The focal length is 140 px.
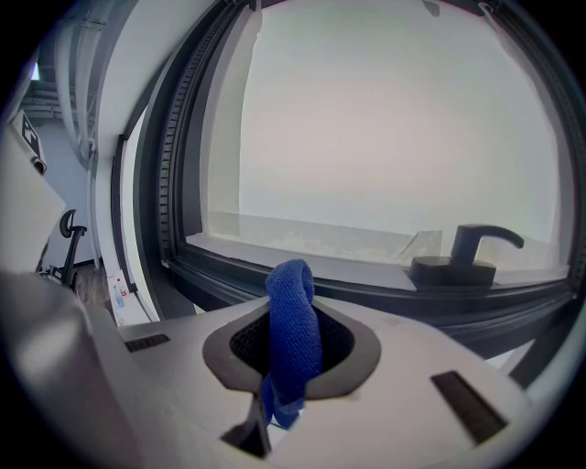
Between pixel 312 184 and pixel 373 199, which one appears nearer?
pixel 373 199

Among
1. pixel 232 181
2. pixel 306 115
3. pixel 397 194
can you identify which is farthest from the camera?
pixel 232 181

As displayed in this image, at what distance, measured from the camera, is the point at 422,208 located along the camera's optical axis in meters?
0.121

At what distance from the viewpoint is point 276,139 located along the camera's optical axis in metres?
0.170

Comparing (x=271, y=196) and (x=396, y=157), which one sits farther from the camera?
(x=271, y=196)

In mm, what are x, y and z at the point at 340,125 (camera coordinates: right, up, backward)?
(54, 125, -139)

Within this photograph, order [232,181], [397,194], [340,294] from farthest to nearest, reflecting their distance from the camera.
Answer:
[232,181] → [397,194] → [340,294]

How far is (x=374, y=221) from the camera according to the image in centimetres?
14.4

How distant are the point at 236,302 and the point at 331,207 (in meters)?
0.149

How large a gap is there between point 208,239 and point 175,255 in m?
0.065

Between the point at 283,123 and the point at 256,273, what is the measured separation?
0.643ft

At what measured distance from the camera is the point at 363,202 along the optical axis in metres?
0.145

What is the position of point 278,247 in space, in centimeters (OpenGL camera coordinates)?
(-2.3, -2.5, -19.2)

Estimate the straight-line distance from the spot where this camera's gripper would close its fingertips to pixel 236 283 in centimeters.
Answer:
6.9

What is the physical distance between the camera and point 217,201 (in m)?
0.223

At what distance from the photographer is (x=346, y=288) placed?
10.9cm

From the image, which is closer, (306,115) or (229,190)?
(306,115)

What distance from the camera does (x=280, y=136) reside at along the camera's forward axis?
0.168m

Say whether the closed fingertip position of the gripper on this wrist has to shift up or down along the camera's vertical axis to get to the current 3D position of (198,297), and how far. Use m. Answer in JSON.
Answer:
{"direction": "down", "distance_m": 0.046}

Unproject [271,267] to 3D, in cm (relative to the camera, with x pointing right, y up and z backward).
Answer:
(-2.5, -3.9, -14.2)

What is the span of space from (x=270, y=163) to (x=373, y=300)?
0.197 meters

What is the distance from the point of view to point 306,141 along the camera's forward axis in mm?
157

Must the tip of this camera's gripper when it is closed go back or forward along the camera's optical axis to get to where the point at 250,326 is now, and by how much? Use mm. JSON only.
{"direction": "back", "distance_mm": 40}

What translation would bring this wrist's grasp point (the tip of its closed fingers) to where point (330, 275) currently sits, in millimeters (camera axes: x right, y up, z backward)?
(42, 9, -22)

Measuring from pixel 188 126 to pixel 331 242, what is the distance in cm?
30.0

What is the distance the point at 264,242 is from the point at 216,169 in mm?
158

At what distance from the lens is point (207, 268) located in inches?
6.45
